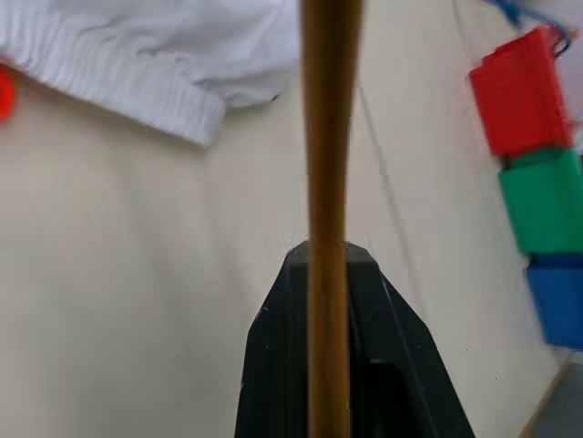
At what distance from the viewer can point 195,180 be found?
0.600 feet

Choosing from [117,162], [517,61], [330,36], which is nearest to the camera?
[330,36]

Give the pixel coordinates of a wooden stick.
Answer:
[327, 137]

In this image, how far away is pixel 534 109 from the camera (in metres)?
0.380

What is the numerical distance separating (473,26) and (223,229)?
1.549 ft

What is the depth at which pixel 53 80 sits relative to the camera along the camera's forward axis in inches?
5.41

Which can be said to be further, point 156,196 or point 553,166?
point 553,166

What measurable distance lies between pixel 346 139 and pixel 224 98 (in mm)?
143

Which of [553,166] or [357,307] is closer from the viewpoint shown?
[357,307]

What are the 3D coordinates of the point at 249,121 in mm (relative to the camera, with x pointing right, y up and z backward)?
(-23, 56, -203)

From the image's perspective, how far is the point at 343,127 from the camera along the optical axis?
0.206ft

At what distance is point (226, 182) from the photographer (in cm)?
19.5

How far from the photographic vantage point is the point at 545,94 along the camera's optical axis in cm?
36.8

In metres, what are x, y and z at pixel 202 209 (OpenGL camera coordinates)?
(-0.044, 0.005, -0.184)

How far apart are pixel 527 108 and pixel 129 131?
0.408 m

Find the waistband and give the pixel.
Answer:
[119, 82]

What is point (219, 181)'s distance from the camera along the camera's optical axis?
19.2 cm

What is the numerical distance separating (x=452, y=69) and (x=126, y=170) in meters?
0.400

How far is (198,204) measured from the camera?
183 mm
